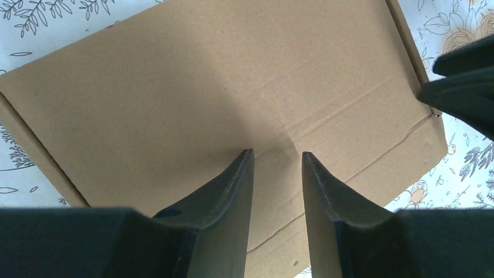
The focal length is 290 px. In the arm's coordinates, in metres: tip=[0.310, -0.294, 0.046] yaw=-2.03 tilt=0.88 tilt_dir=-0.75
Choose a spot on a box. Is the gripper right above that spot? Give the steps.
Box: pixel (268, 64)
Spot straight below the gripper: (274, 154)
Offset right in the picture ≈ -0.003 m
Offset up in the picture ≈ 0.047 m
Picture right, in the arm's axes = (cos(yaw), sin(yaw)) = (cos(-2.03), sin(-2.03)) = (-0.443, -0.896)
Picture up, in the arm's axes = (-sin(yaw), cos(yaw)) = (0.896, -0.443)
Move = offset right × picture right + offset up × picture up = -0.003 × (-0.443, -0.896) + 0.047 × (0.896, -0.443) = (0.043, -0.018) m
Target = tip + move = (0.310, -0.294) + (0.043, -0.018) = (0.353, -0.312) m
Length of the move = √(0.043² + (-0.018)²) = 0.047 m
Lined up (within 0.02 m)? 0.047 ≥ 0.02, so no
